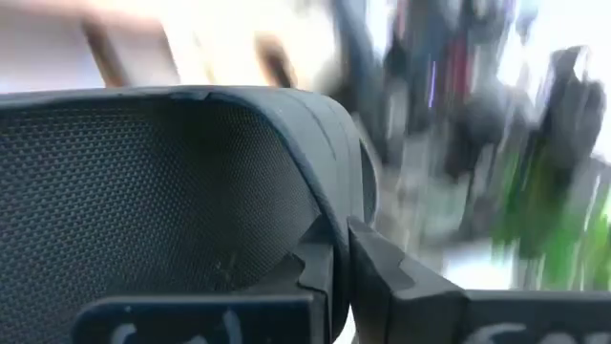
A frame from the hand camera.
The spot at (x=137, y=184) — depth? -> 111 mm.
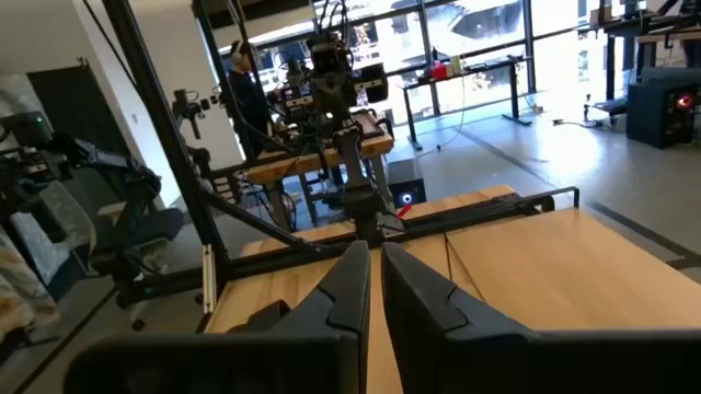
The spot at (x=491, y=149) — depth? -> 3585 mm.
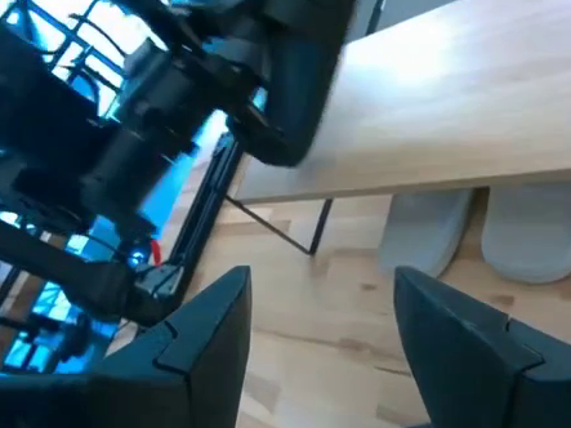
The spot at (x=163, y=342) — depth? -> 65 mm.
